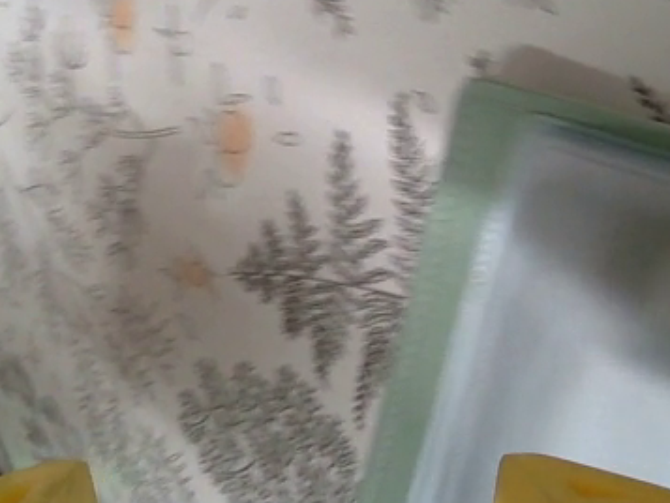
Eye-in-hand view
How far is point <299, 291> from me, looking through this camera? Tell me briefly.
Estimated at 18.0cm.
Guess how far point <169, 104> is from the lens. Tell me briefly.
It's roughly 20.0cm from the lens.
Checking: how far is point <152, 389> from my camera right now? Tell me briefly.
That's 23.1cm.
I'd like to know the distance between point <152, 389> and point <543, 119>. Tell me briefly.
It comes to 15.6cm.
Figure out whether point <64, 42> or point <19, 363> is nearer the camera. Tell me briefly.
Point <64, 42>, it seems.
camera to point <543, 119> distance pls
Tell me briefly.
The depth is 12.2cm.
